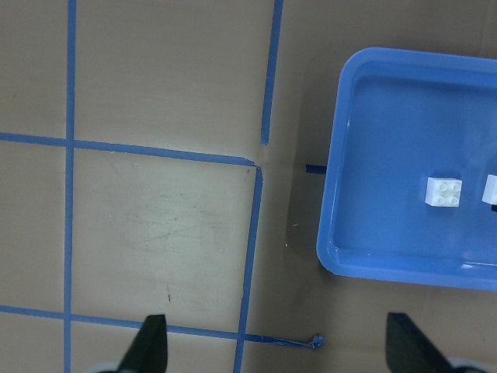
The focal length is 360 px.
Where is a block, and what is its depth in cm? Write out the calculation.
Location: (443, 190)
Endpoints: (442, 206), (443, 178)
Size in pixels = sqrt((443 - 442)^2 + (206 - 178)^2) = 28 px
Actual size: about 3.4 cm
Depth = focal length * actual size / size in pixels = 360 * 3.4 / 28 = 43.7 cm
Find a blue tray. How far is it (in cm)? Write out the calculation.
Location: (416, 112)
Endpoints: (405, 281), (428, 53)
Size in pixels = sqrt((428 - 405)^2 + (281 - 53)^2) = 229 px
Actual size: about 26.6 cm
Depth = focal length * actual size / size in pixels = 360 * 26.6 / 229 = 41.8 cm
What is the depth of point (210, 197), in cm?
46.0
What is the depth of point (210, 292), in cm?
48.2
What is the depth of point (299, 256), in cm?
47.0
